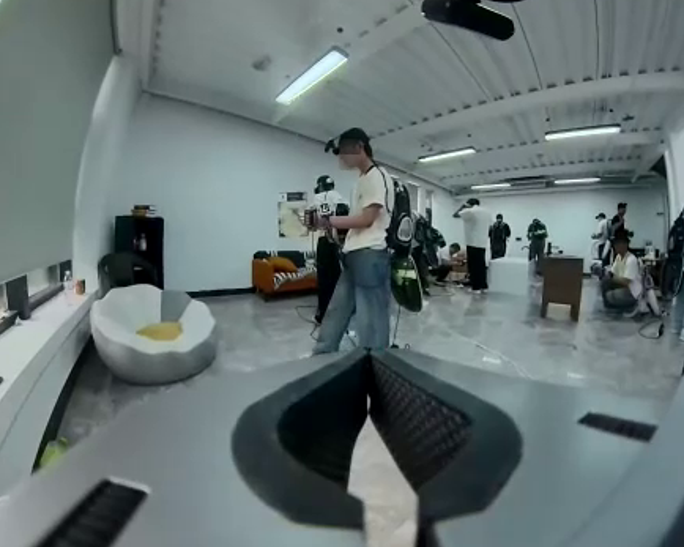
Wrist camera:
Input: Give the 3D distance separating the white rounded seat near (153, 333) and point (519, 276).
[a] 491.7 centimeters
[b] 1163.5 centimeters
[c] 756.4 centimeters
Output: [a]
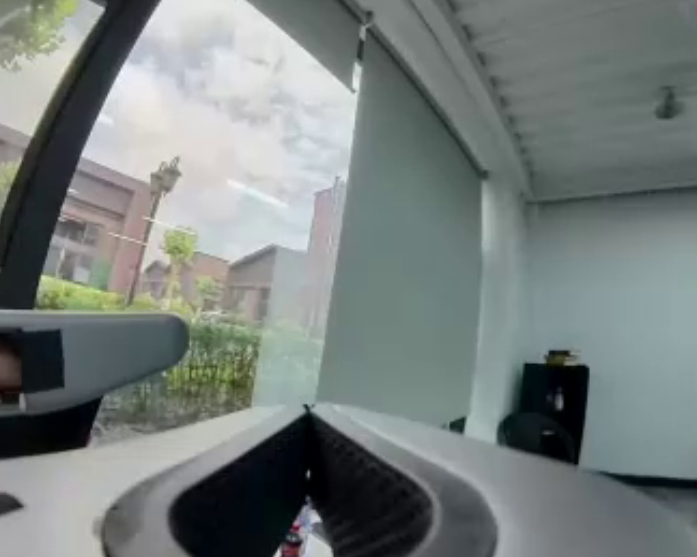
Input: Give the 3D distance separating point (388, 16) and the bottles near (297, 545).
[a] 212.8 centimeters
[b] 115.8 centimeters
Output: [a]
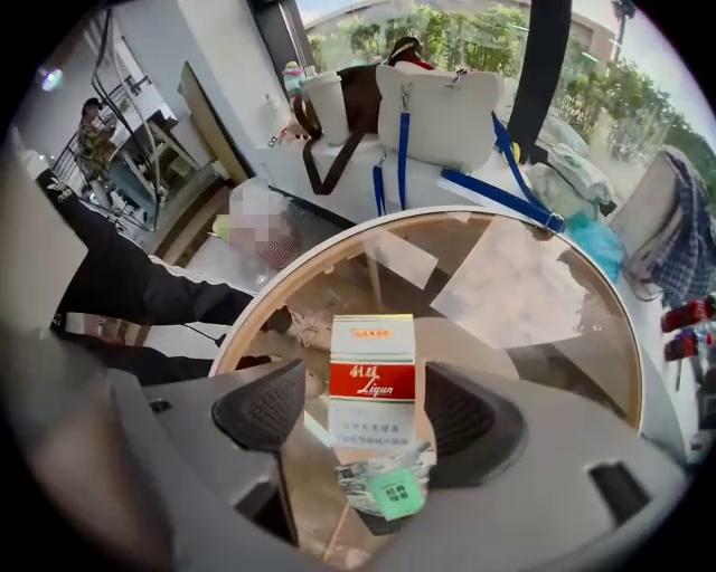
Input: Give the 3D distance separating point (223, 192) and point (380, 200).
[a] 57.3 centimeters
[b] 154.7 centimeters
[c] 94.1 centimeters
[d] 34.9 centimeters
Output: [b]
